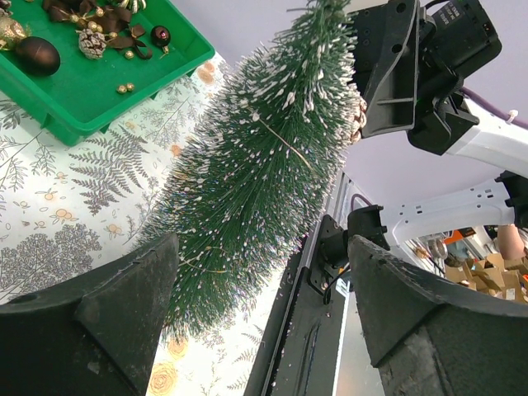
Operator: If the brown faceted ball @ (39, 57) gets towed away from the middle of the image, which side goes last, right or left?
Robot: Right
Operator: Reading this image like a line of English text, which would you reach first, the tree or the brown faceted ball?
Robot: The brown faceted ball
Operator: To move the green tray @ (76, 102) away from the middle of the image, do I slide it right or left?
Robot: Left
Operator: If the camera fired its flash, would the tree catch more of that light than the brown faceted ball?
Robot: Yes
